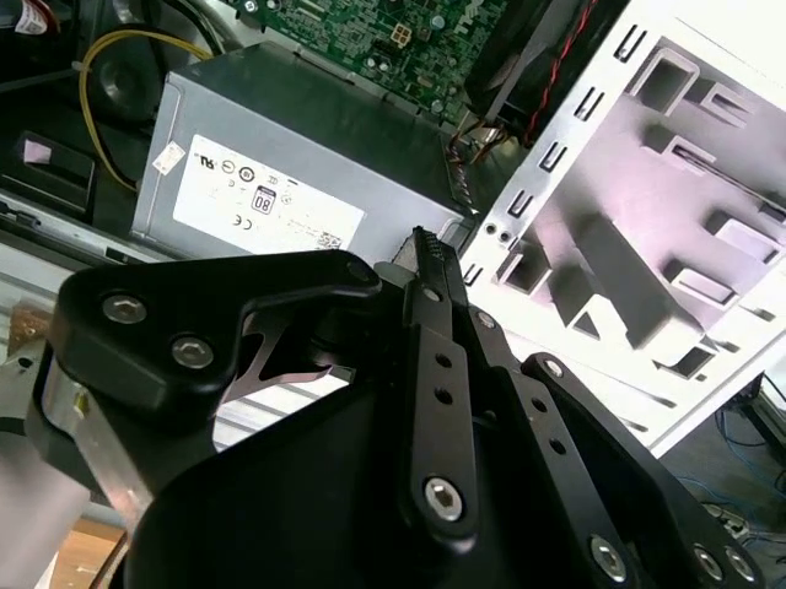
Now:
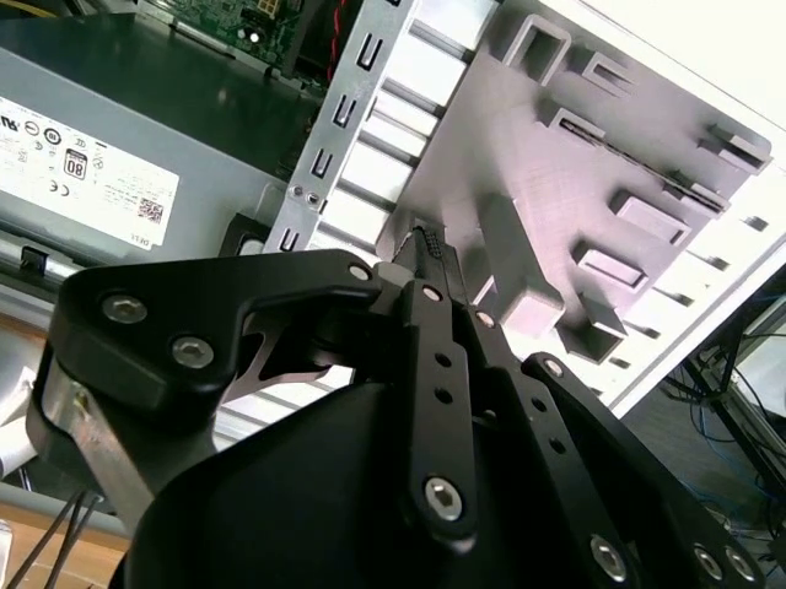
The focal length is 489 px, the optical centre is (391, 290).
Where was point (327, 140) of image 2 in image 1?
[529, 182]
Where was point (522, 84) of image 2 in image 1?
[633, 110]
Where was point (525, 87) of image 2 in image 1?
[638, 115]
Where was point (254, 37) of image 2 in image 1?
[384, 66]
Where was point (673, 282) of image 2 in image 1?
[757, 299]
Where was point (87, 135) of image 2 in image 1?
[281, 173]
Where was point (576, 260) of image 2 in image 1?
[669, 279]
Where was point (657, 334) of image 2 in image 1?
[737, 348]
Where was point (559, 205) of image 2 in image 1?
[656, 226]
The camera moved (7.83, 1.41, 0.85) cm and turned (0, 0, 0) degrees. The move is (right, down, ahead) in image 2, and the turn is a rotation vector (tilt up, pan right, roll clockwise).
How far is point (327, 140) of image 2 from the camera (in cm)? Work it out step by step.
Same point in image 1: (529, 182)
Lens distortion: small
Without the rotation = (529, 182) rotated by (0, 0, 0) degrees = (529, 182)
Shift in x = 529 - 327 = 202 px
Pixels from centre = 529 - 391 = 138 px
Depth = (focal length · move right - pixels from centre · move ahead) / shift = (489 · 7.83 - 138 · 0.85) / 202 = (3828.87 - 117.3) / 202 = 3711.57 / 202 = 18.4 cm
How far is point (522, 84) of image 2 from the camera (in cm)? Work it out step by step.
Same point in image 1: (633, 110)
Lens distortion: small
Without the rotation = (633, 110) rotated by (0, 0, 0) degrees = (633, 110)
Shift in x = 633 - 522 = 111 px
Pixels from centre = 633 - 391 = 242 px
Depth = (focal length · move right - pixels from centre · move ahead) / shift = (489 · 7.83 - 242 · 0.85) / 111 = (3828.87 - 205.7) / 111 = 3623.17 / 111 = 32.6 cm
